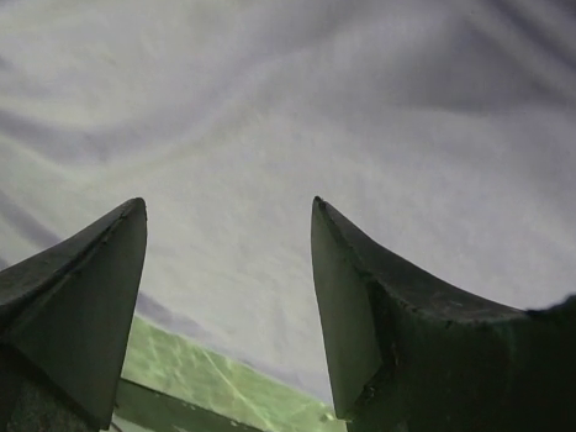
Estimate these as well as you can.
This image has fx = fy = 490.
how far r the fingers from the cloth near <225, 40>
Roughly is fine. 7 cm in a straight line.
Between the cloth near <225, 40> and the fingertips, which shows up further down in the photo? The fingertips are further down in the photo.
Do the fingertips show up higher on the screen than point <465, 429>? Yes.
